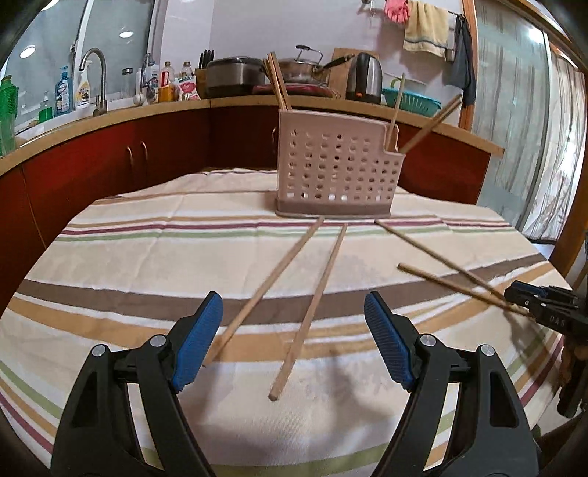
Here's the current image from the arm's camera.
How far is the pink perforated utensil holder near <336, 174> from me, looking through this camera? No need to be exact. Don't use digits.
twenty-nine centimetres
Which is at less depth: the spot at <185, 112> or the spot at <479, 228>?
the spot at <479, 228>
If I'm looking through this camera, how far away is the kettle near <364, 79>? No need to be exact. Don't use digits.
sixty-six centimetres
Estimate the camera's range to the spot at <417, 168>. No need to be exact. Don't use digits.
sixty-three centimetres
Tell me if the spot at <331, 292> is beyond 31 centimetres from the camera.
nope
